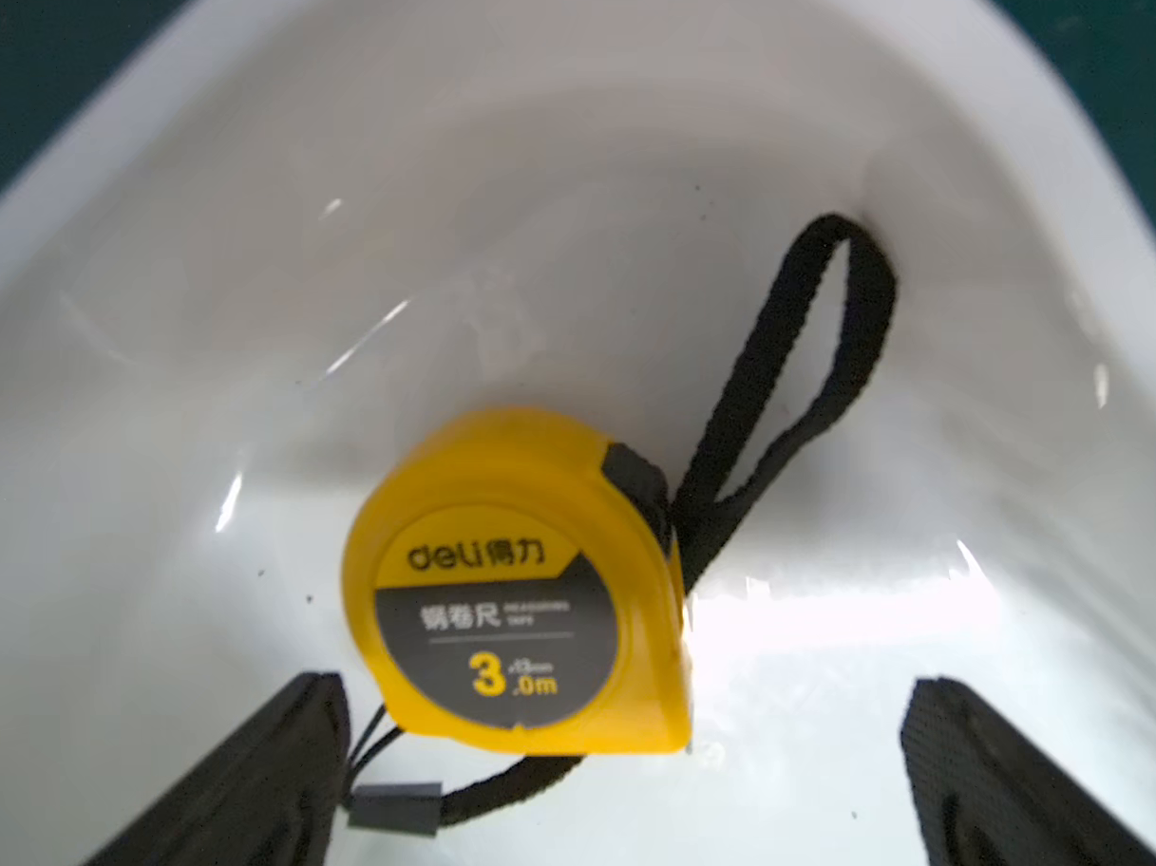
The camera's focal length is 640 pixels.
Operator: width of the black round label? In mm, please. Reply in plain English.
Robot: It's about 24 mm across.
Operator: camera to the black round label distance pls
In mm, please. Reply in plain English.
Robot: About 102 mm from the camera.
